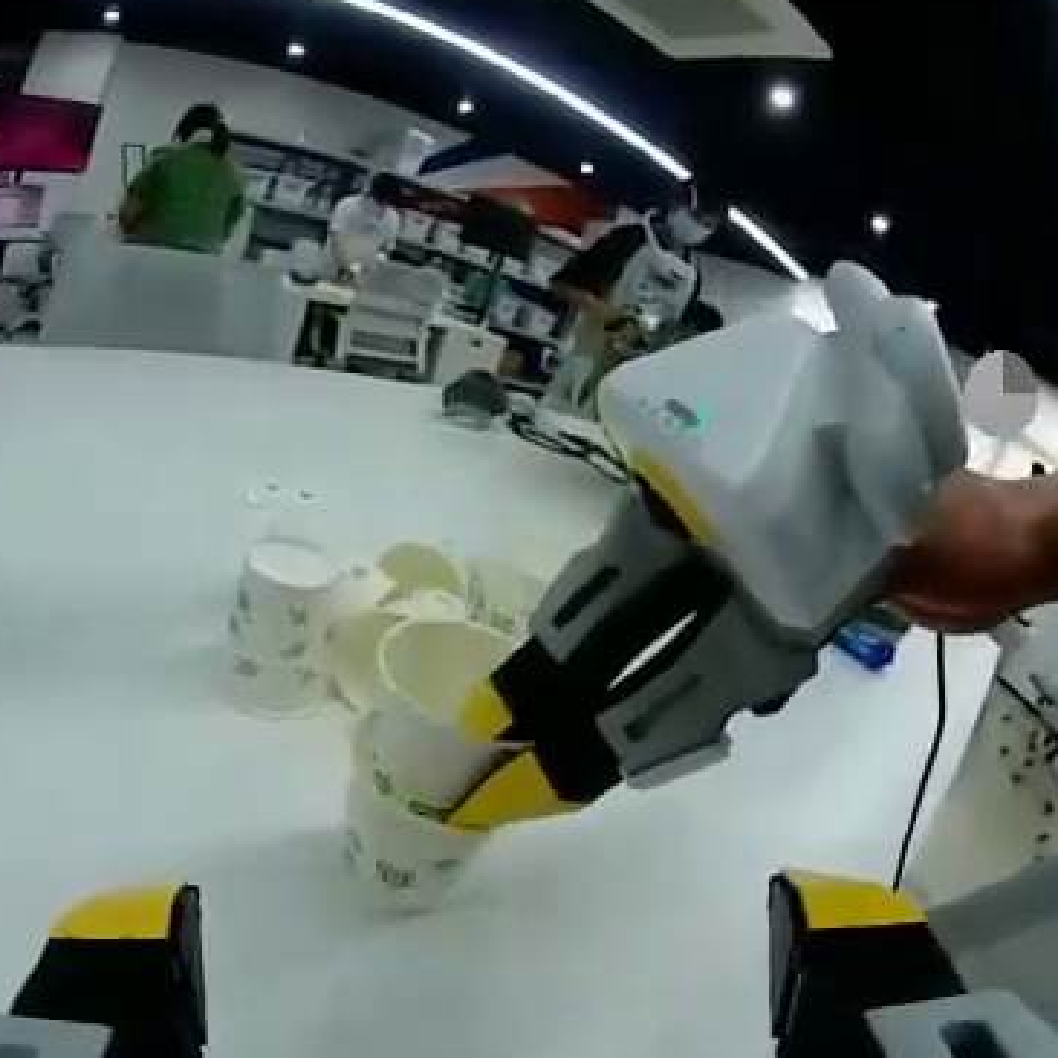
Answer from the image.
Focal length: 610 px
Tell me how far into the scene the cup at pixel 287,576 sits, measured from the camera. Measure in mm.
312 millimeters
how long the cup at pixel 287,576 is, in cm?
10.3 centimeters
